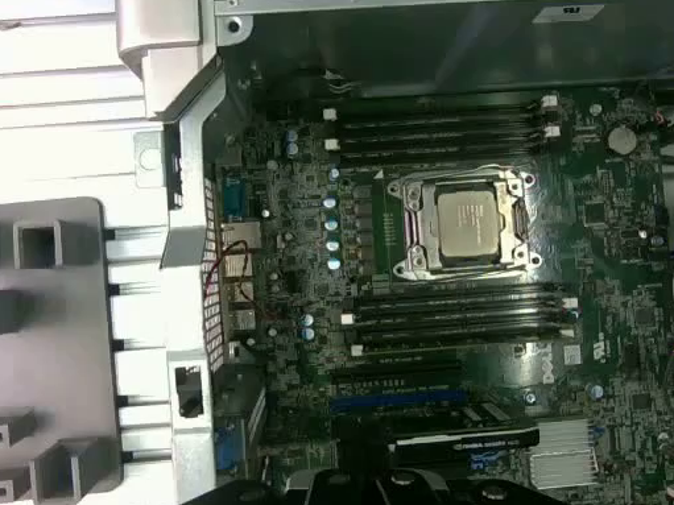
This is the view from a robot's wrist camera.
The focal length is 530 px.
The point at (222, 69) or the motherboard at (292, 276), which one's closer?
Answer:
The point at (222, 69) is closer.
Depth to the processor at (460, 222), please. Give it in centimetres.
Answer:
35.4 cm, roughly.
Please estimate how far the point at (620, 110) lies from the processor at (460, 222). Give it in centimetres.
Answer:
They're about 14.1 cm apart.
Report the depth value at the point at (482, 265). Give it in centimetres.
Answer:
The point at (482, 265) sits about 35.5 cm away.
